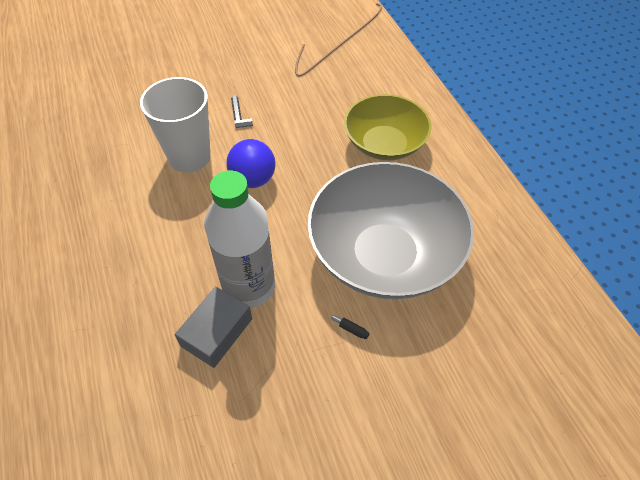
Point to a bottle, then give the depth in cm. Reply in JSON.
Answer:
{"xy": [239, 240], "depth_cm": 47.2}

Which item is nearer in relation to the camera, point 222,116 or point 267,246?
point 267,246

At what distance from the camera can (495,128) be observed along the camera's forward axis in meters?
1.99

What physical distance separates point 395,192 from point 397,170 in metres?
0.03

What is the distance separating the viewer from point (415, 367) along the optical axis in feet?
1.74

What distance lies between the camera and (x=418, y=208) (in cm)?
62.1

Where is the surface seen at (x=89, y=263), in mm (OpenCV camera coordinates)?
(-249, 25, 597)

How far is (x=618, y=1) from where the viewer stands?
96.26 inches

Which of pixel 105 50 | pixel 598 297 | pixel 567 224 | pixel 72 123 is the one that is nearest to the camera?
pixel 598 297

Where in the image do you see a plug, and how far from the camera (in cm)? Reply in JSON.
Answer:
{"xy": [351, 327], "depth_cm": 54.4}

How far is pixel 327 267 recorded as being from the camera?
534mm

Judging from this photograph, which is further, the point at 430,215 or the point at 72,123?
the point at 72,123

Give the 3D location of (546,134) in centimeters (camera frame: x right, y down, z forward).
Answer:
(80.8, -37.6, 197.0)

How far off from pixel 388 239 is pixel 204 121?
245 millimetres

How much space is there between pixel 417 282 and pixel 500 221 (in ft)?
0.45

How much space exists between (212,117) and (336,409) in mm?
416

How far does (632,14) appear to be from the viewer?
2389mm

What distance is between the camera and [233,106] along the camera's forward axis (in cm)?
72.9

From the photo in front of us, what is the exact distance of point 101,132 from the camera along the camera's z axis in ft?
2.33
